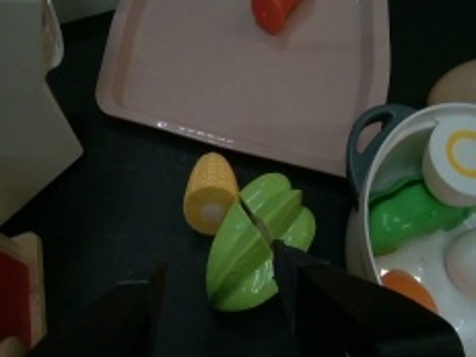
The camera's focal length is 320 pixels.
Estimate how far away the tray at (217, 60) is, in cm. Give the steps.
Physical size: about 21.9 cm
Edges: (113, 15), (387, 82)
Size in pixels = sqrt((387 - 113)^2 + (82 - 15)^2) = 282 px
Depth = focal length * physical size / size in pixels = 320 * 21.9 / 282 = 24.9 cm
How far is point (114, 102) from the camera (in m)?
0.25
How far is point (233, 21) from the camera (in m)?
0.27
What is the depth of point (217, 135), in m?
0.24
